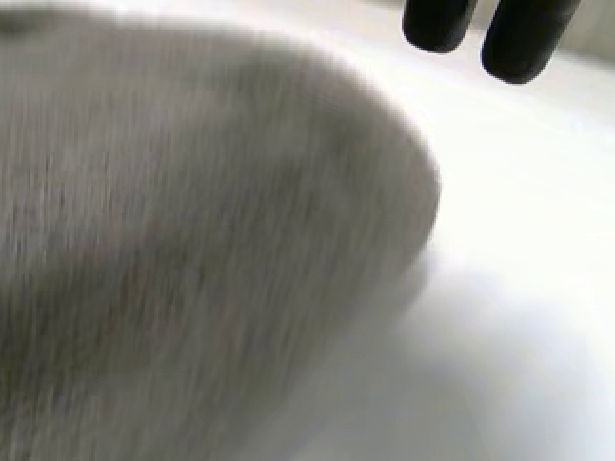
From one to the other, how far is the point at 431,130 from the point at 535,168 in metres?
0.064

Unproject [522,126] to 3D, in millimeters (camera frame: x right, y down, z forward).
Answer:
(133, -65, 490)

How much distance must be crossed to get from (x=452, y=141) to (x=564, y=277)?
0.426 ft

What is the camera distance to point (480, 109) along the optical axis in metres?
0.502

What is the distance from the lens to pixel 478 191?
1.321 ft

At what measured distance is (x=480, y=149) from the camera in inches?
17.65

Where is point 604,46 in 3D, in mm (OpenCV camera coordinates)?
(232, -145, 625)

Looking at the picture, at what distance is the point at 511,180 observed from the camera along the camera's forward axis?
420 mm

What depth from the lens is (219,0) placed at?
0.638m

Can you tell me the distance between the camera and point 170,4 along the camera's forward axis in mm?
603

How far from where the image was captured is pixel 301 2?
67.1 cm

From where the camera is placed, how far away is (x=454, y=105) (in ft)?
1.645

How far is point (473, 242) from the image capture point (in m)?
0.359

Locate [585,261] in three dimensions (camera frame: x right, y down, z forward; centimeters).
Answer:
(12.6, 1.5, 36.1)
